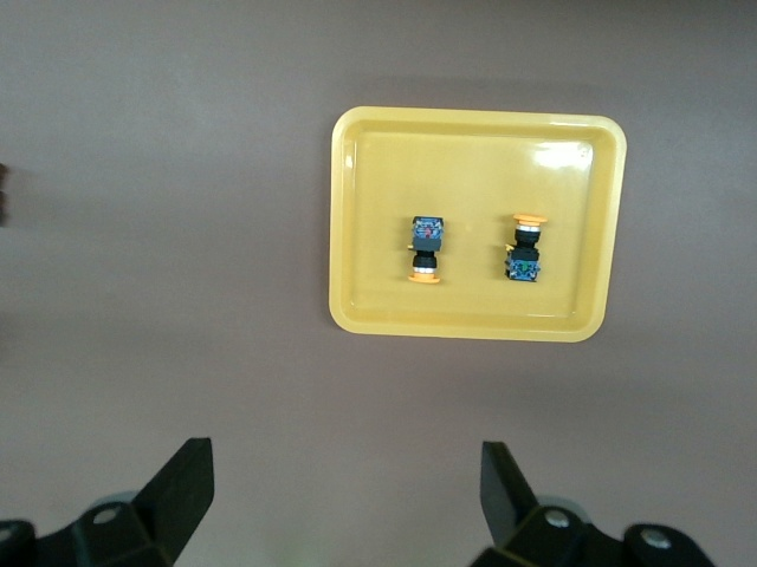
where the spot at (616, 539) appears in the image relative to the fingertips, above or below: below
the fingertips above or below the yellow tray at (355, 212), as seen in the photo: below
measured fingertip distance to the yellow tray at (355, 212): 43cm
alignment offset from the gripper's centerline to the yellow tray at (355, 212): left by 2cm / up by 10cm
